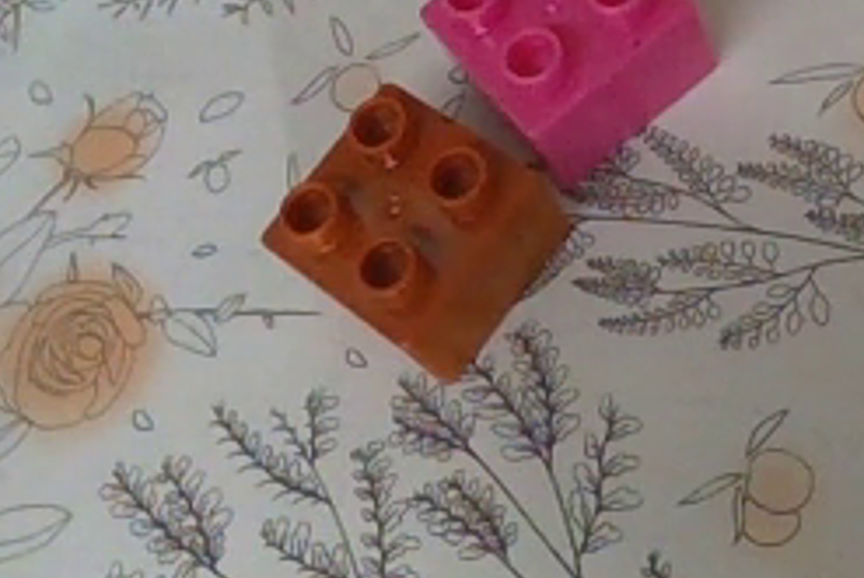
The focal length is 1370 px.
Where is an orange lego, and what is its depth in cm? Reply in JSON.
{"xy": [421, 229], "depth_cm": 19.7}
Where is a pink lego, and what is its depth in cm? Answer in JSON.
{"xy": [564, 29], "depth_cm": 20.3}
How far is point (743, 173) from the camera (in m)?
0.207
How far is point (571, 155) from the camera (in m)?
0.207
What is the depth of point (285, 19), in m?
0.244
